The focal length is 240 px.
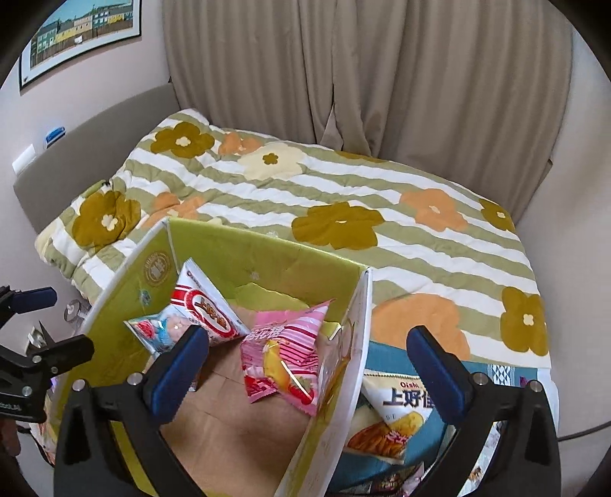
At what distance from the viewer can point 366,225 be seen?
2.301 ft

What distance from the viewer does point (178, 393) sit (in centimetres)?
7.0

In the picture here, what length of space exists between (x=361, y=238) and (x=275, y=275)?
0.454 meters

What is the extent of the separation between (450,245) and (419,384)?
2.095ft

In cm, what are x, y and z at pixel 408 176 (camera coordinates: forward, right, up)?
(88.8, 43.5, 36.6)

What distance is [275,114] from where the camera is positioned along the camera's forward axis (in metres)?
1.111

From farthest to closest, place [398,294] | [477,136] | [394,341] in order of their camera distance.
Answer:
[477,136]
[398,294]
[394,341]

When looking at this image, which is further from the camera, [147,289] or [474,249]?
[474,249]

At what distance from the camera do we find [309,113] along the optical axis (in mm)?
1019

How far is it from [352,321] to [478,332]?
509 millimetres

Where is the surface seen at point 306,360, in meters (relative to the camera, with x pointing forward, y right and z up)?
(0.200, 0.000, -0.089)

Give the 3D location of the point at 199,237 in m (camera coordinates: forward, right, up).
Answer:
(0.253, -0.125, 0.028)

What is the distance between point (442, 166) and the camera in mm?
997

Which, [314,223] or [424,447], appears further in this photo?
[314,223]

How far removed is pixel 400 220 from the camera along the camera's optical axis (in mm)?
732

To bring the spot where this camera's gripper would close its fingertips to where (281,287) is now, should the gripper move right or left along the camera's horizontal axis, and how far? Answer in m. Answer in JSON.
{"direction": "left", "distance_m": 0.031}

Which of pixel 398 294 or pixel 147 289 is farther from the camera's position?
pixel 398 294

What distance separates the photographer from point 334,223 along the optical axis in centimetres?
69.7

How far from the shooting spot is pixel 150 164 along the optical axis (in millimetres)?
746

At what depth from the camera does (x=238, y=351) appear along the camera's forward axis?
0.893ft

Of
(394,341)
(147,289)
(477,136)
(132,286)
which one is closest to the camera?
(132,286)

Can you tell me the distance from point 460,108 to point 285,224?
0.978 meters

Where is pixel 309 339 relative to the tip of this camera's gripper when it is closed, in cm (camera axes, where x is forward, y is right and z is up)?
(7.8, 0.1, -3.5)

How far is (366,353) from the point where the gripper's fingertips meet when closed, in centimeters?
6.6

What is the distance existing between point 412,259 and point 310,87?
0.898 m

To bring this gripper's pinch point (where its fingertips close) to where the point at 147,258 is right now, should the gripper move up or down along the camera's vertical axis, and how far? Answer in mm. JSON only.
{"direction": "up", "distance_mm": 40}

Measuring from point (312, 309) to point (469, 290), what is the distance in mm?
587
